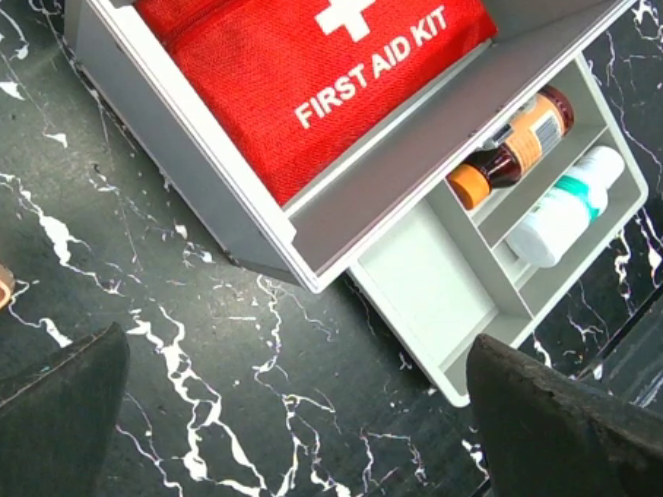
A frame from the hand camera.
Q: width check, the translucent white bottle vs 16 mm: is it wider
(1) No
(2) Yes
A: 2
Q: Please compare the red pouch and the orange cap and say which is nearer to the camera.
(1) the red pouch
(2) the orange cap
A: 1
Q: Tell me the distance between the orange cap at (472, 186) and the red pouch at (316, 21).
(1) 627 mm
(2) 302 mm
(3) 1303 mm
(4) 145 mm
A: 4
Q: The translucent white bottle: how long?
(1) 107 mm
(2) 184 mm
(3) 62 mm
(4) 36 mm
A: 1
